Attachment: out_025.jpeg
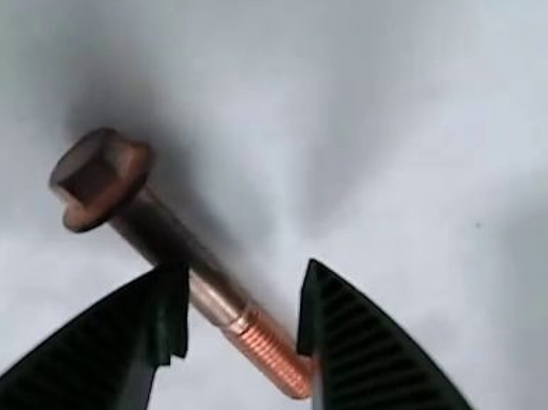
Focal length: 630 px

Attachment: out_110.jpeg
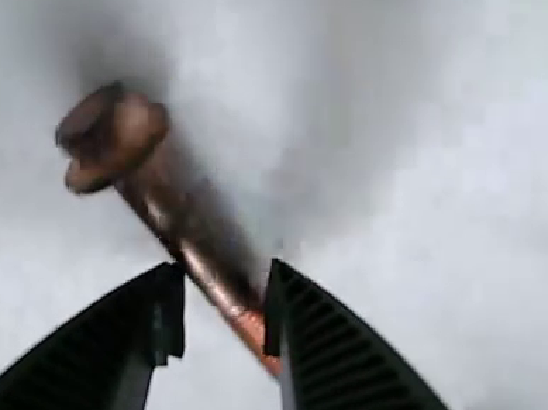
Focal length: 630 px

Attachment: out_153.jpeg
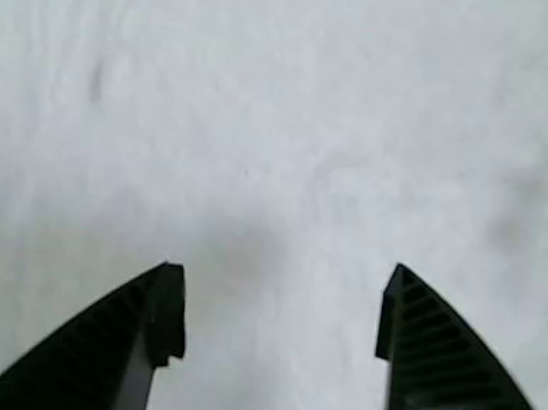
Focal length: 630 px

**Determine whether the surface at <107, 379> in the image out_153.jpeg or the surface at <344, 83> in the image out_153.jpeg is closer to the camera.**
Should be the surface at <107, 379> in the image out_153.jpeg.

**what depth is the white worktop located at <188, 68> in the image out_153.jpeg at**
The camera is 6.7 inches from the white worktop located at <188, 68> in the image out_153.jpeg.

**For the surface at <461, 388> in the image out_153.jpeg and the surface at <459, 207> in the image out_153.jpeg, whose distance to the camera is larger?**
That would be the surface at <459, 207> in the image out_153.jpeg.

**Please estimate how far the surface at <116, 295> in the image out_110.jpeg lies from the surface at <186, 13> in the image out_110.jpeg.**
Around 2.1 inches, point to point.

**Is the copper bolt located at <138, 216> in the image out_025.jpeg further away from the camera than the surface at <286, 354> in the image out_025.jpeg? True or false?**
False

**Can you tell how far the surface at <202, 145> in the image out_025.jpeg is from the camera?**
It's about 5.0 inches away.

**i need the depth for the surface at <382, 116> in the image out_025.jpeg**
Maybe 5.1 inches.

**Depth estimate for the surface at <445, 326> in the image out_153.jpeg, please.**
Roughly 4.4 inches.

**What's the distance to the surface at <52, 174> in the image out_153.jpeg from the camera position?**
6.5 inches.

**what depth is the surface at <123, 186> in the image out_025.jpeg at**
Depth: 4.4 inches.

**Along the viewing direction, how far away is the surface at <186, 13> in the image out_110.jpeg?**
About 4.0 inches from the camera.

